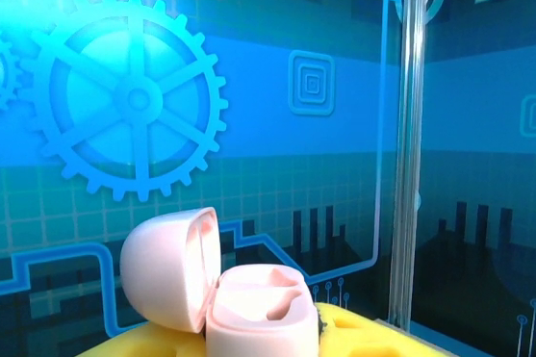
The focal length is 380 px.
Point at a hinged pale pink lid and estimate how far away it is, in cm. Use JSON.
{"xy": [169, 257], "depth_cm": 7.3}
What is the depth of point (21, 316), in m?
0.47
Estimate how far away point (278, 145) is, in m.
0.68
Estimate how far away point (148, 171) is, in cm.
55.1
